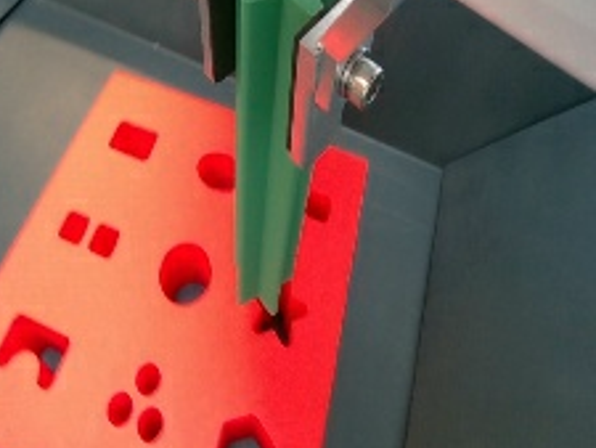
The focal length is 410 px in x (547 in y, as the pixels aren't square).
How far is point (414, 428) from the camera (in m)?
0.280
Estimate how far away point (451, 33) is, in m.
0.327
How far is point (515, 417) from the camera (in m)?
0.239
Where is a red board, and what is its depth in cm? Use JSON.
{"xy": [141, 409], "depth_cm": 24.4}
